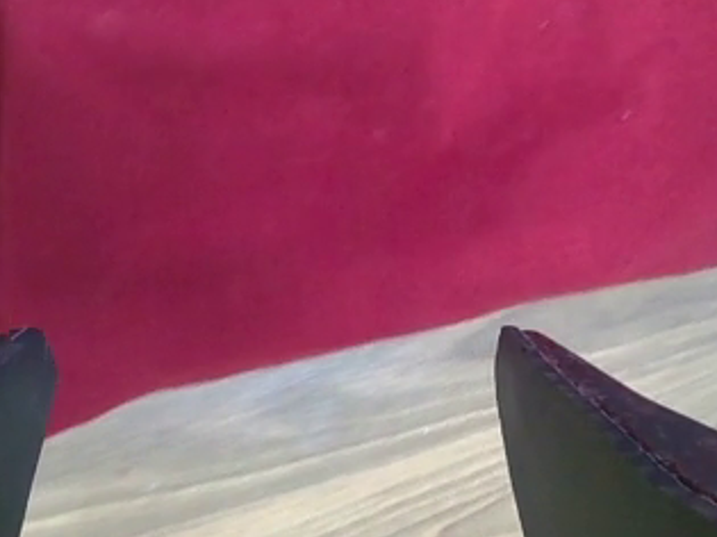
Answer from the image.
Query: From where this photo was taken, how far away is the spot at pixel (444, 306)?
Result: That's 0.23 m.
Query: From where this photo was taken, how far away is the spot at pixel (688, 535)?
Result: That's 0.08 m.
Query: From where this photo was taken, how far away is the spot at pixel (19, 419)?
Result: That's 0.14 m.
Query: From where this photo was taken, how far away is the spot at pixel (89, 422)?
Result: That's 0.21 m.
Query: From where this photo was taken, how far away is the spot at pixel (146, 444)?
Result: That's 0.22 m.
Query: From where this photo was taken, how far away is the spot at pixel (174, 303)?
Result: That's 0.20 m.
